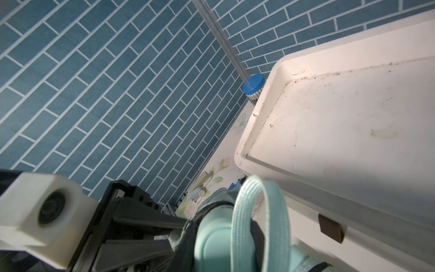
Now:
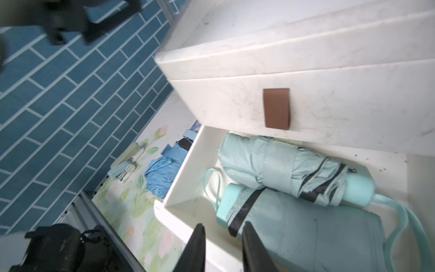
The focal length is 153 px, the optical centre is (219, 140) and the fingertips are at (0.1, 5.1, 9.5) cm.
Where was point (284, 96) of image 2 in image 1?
[336, 226]
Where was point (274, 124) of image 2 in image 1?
[329, 234]
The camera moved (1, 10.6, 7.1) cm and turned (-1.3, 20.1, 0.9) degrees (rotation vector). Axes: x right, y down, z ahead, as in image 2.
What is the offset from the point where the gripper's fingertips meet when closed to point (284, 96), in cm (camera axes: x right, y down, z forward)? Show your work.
Match in image 1: (336, 226)
Lens distortion: small
Without the rotation = (336, 226) rotated by (1.3, -20.1, -0.9) degrees = (267, 206)
Parallax in y = 206 - 96 = 110 px
Pixels from centre = 206 - 140 = 66 px
Depth = (focal length × move down - pixels from centre × move ahead) / parallax = (153 × 10.6 - 66 × 7.1) / 110 = (1621.8 - 468.6) / 110 = 1153.2 / 110 = 10.5 cm
Right of the camera ≈ 4.4 cm
Down from the camera ≈ -2.8 cm
Offset = (right, down, depth) - fingertips = (4.4, -2.8, 10.5) - (0.1, 5.1, 9.5) = (4.3, -7.9, 1.0) cm
Would the fingertips close on that exact spot? no
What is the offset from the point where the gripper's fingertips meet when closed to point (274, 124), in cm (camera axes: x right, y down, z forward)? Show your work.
Match in image 1: (329, 234)
Lens distortion: small, but non-square pixels can throw off triangulation
Estimated depth ≈ 13.5 cm
Right of the camera = (x - centre x) × depth / focal length = (274 - 219) × 13.5 / 153 = 4.9 cm
Down from the camera = (y - centre y) × depth / focal length = (124 - 140) × 13.5 / 153 = -1.4 cm
Offset = (right, down, depth) - fingertips = (4.9, -1.4, 13.5) - (0.1, 5.1, 9.5) = (4.8, -6.5, 4.0) cm
Would the fingertips close on that exact spot? no
